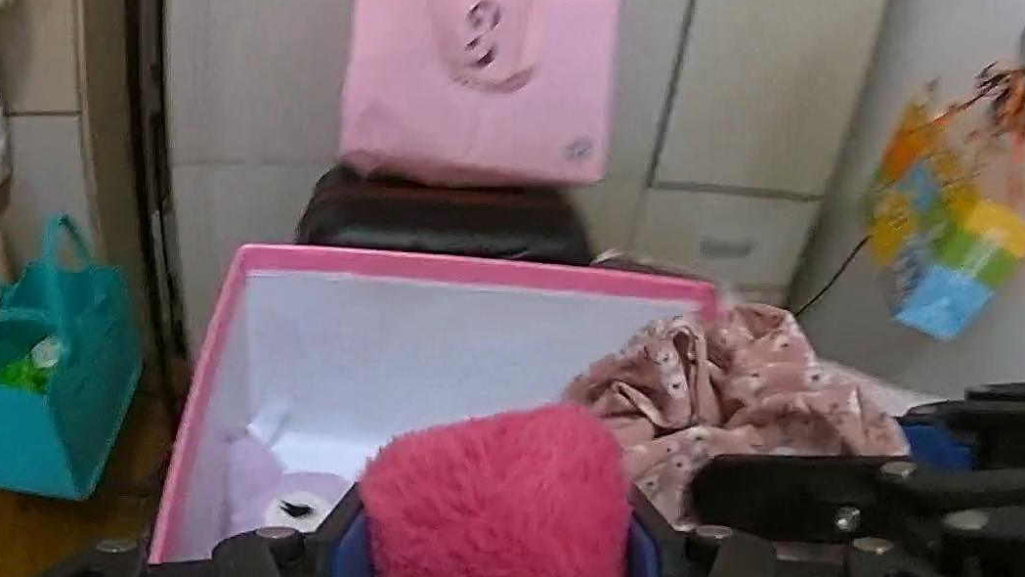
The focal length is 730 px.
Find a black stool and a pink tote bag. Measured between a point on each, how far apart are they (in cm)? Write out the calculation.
Black stool: at (447, 215), depth ≈ 85.7 cm
Pink tote bag: at (481, 78), depth ≈ 82.0 cm
Offset across the image ≈ 16.4 cm
Depth offset = 85.7 − 82.0 = 3.7 cm
Straight-line distance = √(offset across the image² + depth offset²) = √(16.4² + 3.7²) = 16.8 cm
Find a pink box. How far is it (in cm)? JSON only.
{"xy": [461, 269], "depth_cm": 30.0}
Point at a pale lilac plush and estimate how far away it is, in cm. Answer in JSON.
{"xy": [276, 484], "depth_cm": 26.7}
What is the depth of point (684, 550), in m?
0.114
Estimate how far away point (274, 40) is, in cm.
85.8
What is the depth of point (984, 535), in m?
0.092
